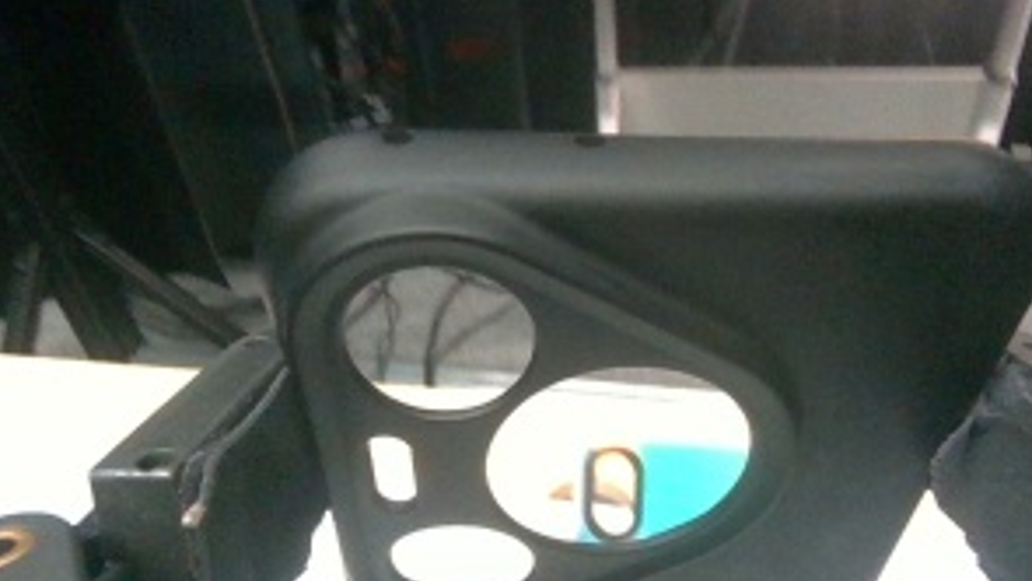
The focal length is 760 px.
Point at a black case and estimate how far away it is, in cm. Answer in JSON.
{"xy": [816, 274], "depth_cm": 7.1}
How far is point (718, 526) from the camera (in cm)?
8.5
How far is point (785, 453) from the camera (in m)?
0.080
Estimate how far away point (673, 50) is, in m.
1.729
